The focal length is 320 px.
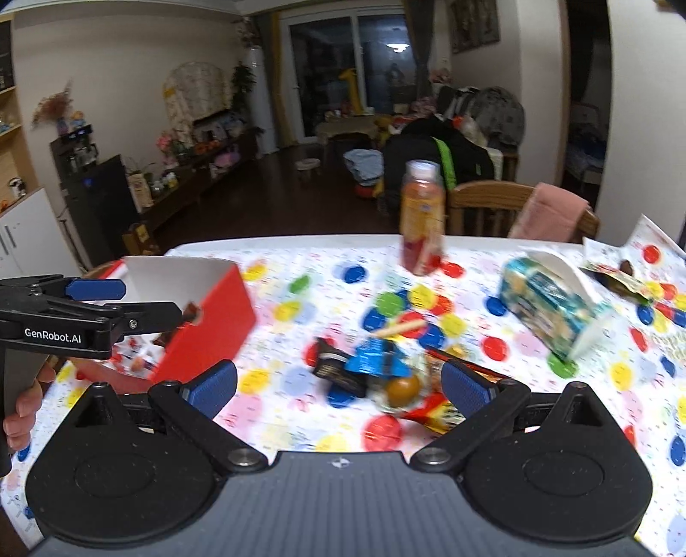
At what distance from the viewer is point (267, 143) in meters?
4.386

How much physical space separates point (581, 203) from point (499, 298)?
0.496 m

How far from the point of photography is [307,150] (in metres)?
4.225

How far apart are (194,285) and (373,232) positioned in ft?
5.781

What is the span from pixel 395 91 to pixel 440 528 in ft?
16.316

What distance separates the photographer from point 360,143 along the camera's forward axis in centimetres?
325.3

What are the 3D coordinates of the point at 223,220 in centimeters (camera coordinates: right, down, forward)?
(-101.9, -58.2, 266.1)

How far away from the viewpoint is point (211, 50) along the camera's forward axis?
308.1 centimetres

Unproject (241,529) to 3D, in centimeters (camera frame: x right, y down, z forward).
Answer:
(-1.5, 3.7, 3.7)

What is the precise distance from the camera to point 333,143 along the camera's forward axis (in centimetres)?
329.2

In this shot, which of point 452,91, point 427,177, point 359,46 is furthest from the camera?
point 359,46

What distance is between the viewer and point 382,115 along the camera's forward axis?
382.3 cm

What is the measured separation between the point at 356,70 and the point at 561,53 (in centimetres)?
341.8

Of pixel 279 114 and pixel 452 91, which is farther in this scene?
pixel 279 114

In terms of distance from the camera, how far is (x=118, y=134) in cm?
210.9

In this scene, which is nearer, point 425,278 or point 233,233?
point 425,278

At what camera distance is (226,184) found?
351.1 centimetres

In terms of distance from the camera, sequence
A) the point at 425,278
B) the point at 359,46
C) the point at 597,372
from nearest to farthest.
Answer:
1. the point at 597,372
2. the point at 425,278
3. the point at 359,46

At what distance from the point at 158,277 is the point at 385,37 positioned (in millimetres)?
4770

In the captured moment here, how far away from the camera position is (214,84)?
3250 millimetres

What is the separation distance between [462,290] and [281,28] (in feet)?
16.685

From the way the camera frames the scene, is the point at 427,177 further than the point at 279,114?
No

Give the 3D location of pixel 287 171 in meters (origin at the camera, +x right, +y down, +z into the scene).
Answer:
(-0.607, -1.335, 3.553)
